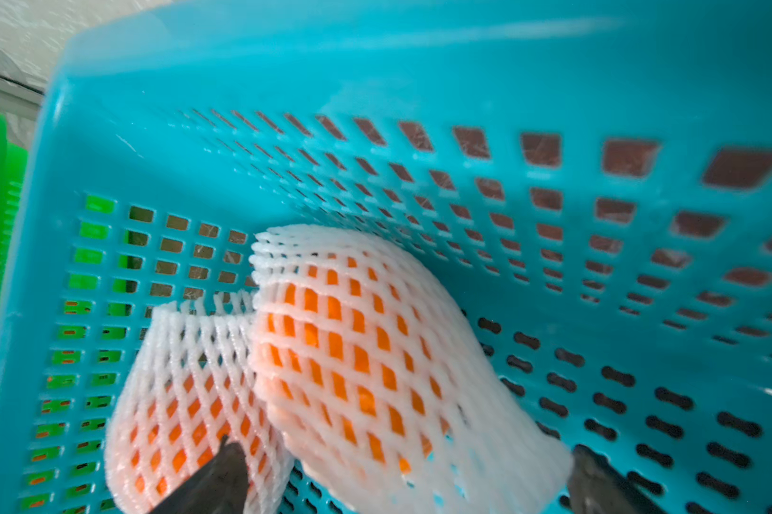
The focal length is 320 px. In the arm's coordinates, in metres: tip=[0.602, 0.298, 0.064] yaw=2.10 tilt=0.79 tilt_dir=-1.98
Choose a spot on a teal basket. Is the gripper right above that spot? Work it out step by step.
Teal basket: at (608, 153)
Spot straight below the gripper: (405, 456)
Gap right in the picture ≈ 0.054 m
Gap up in the picture ≈ 0.058 m
Picture right, in the arm's axes = (cos(yaw), sin(yaw)) = (cos(2.10), sin(2.10)) = (-0.505, 0.863)
Picture up, in the arm's axes = (-sin(yaw), cos(yaw)) = (-0.863, -0.505)
Move = gap right × picture right + gap up × picture up = 0.054 × (-0.505, 0.863) + 0.058 × (-0.863, -0.505) = (-0.077, 0.017) m
Target = tip + move = (0.602, 0.298) + (-0.077, 0.017) = (0.525, 0.315) m
Distance to move = √((-0.077)² + 0.017²) = 0.079 m
Lined up (within 0.02 m)? 0.079 ≥ 0.02, so no
